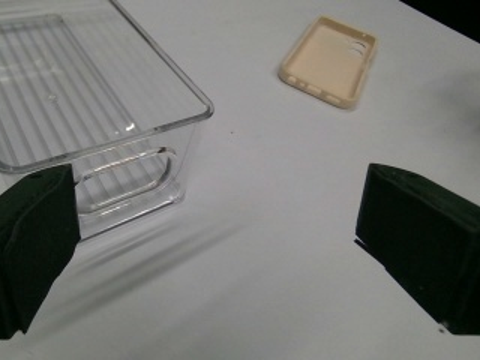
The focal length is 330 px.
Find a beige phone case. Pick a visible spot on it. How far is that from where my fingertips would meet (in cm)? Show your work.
Where the fingertips would meet: at (227, 198), depth ≈ 11.2 cm
Beige phone case: at (324, 66), depth ≈ 35.5 cm
Forward = object depth - fingertip depth = 35.5 - 11.2 = 24.3 cm
Right of the fingertips ≈ 13.0 cm
Down from the fingertips ≈ -13.0 cm
Distance = √(forward² + right² + down²) = √(24.3² + 13.0² + (-13.0)²) = 30.5 cm
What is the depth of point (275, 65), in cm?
33.9
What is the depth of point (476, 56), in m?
0.46
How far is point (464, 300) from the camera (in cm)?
6.5
